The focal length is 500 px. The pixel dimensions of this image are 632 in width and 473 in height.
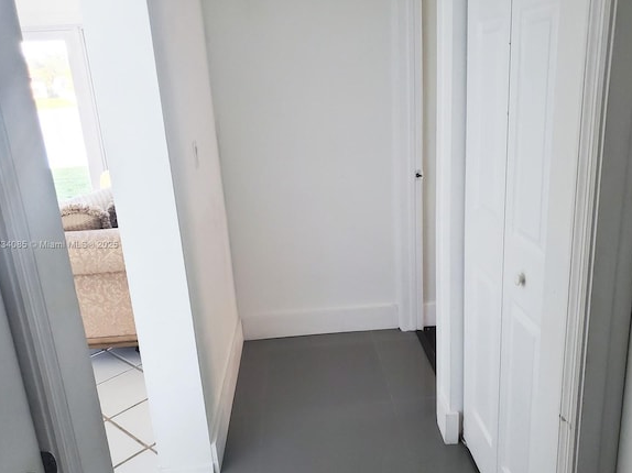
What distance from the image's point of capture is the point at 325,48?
267 cm

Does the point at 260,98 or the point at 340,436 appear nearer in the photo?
the point at 340,436

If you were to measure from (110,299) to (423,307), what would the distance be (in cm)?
178

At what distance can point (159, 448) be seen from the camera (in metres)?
1.91

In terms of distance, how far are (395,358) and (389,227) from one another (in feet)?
2.47

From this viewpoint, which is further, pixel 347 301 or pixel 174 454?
pixel 347 301

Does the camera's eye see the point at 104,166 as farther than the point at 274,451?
Yes

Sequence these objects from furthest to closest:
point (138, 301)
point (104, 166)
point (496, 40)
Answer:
1. point (104, 166)
2. point (138, 301)
3. point (496, 40)

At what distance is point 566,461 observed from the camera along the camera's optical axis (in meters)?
1.06

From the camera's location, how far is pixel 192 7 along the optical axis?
2.30 metres

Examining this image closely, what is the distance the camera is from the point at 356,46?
2.67m

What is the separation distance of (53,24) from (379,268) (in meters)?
4.10

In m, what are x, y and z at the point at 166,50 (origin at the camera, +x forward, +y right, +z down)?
(1.71, -0.50, -0.63)

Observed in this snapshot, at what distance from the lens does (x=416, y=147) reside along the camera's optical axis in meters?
2.73

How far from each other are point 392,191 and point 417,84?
60 cm

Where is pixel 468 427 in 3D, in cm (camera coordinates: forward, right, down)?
(190, 59, 73)

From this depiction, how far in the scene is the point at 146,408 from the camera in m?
2.39

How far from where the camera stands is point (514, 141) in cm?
133

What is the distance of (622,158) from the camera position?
85 centimetres

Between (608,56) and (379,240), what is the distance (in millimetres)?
2163

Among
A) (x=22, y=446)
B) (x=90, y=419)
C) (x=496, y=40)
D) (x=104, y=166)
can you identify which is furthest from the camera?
(x=104, y=166)

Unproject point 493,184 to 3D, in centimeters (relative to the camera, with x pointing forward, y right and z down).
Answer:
(149, 53, -16)

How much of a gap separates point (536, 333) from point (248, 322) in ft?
6.58
